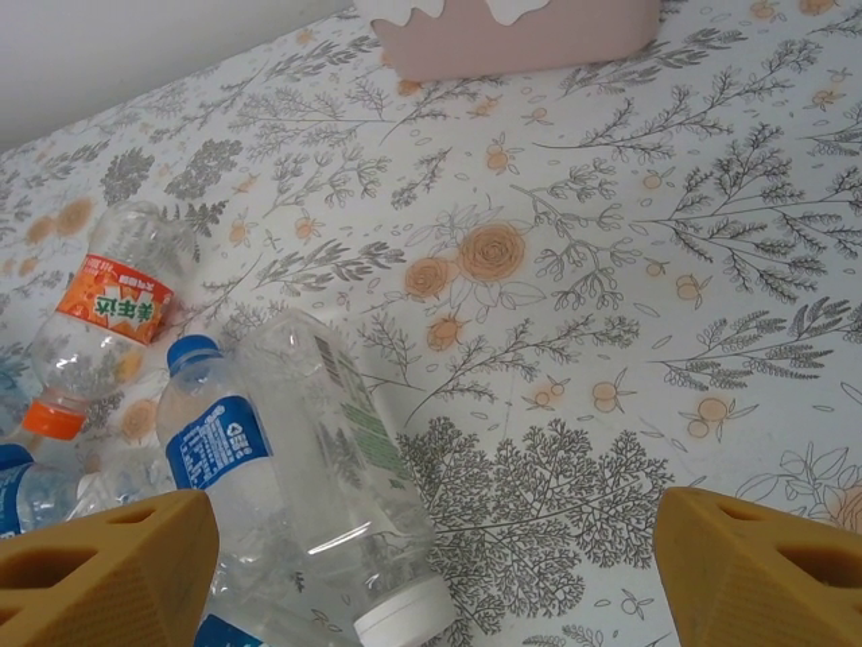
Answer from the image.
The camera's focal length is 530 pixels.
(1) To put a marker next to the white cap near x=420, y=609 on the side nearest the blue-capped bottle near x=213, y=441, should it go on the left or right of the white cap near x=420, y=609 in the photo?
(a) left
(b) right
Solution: a
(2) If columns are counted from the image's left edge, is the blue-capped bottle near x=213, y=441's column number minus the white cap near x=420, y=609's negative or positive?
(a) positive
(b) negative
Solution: b
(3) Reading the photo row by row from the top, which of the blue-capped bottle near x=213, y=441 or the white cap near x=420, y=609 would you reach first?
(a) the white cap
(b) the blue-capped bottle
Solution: b
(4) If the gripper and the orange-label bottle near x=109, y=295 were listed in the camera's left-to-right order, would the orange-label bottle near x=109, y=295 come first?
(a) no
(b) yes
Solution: b
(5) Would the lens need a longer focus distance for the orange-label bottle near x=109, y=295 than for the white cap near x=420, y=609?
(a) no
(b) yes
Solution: b
